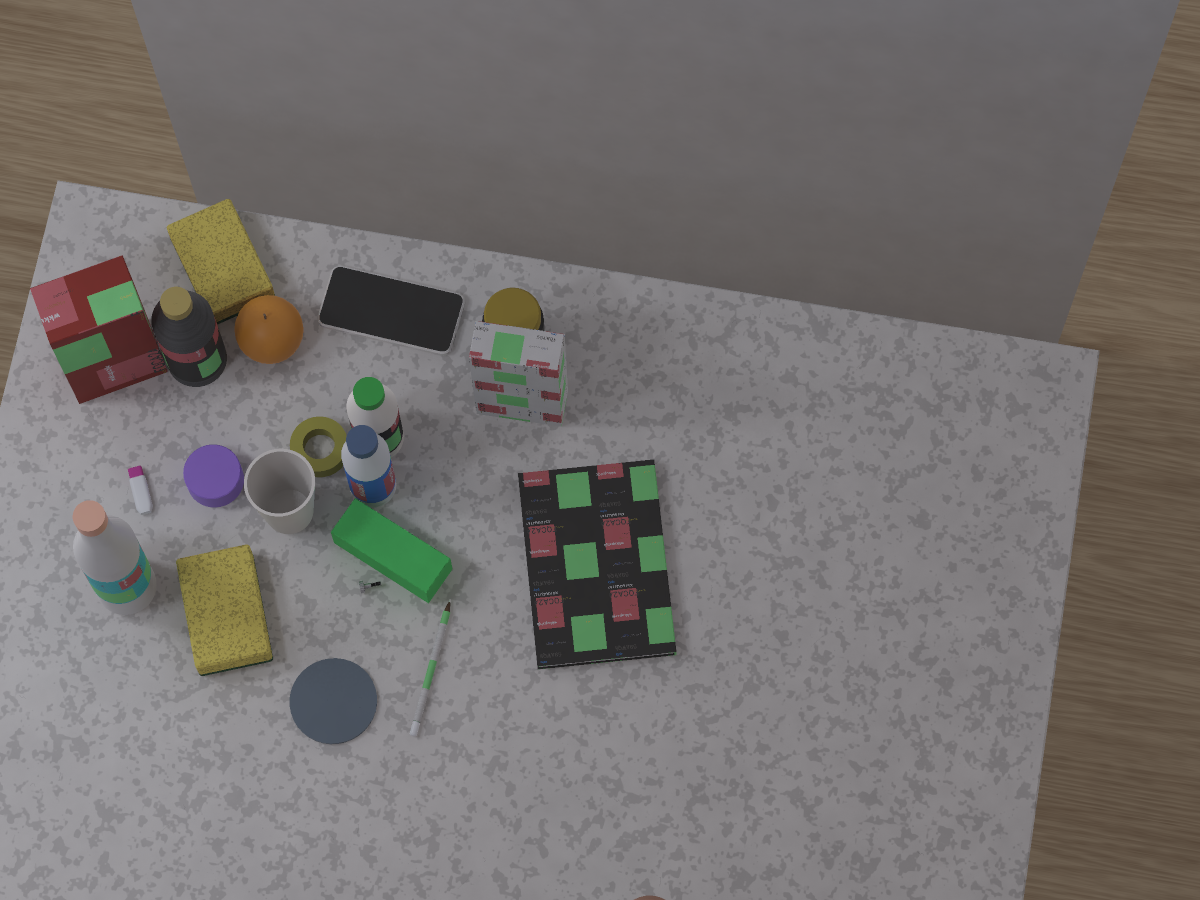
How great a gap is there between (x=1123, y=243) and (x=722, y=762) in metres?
1.259

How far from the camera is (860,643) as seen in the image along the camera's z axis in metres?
3.152

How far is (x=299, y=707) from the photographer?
3133mm

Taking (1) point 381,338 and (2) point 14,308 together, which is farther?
(2) point 14,308

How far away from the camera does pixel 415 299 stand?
3264mm

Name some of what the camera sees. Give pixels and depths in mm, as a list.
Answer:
- coaster [333,701]: 3135 mm
- cylinder [213,475]: 3184 mm

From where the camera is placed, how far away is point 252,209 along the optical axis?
408.2 centimetres

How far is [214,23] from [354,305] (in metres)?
0.484

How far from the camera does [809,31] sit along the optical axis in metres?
3.327

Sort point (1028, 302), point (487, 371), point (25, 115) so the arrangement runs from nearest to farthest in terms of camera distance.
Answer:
1. point (487, 371)
2. point (1028, 302)
3. point (25, 115)

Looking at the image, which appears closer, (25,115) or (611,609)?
(611,609)

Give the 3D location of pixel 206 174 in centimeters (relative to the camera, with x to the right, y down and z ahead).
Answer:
(-49.0, -34.3, 399.8)

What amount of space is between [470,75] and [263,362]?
1.717ft

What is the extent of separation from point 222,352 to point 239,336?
0.026 m

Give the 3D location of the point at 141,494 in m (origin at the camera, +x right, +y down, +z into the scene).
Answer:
(-0.456, 0.044, 3.197)

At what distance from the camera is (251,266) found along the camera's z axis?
10.670 feet

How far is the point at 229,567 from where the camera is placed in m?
3.149

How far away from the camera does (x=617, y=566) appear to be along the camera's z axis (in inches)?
124.70
